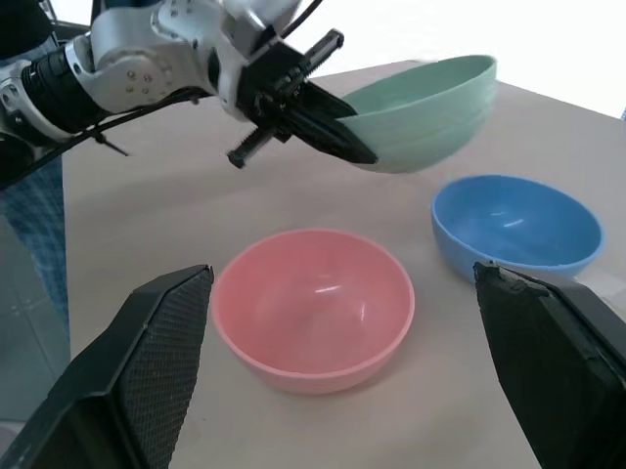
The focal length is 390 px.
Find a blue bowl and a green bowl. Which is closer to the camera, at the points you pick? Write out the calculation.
Blue bowl: pixel (515, 222), depth ≈ 36.2 cm
Green bowl: pixel (418, 114), depth ≈ 23.4 cm
Comparison: 23.4 < 36.2
Closer: green bowl
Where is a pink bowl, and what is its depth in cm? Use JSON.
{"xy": [314, 305], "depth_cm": 30.6}
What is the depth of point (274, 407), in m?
0.249
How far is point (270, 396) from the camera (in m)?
0.255
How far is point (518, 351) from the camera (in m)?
0.078
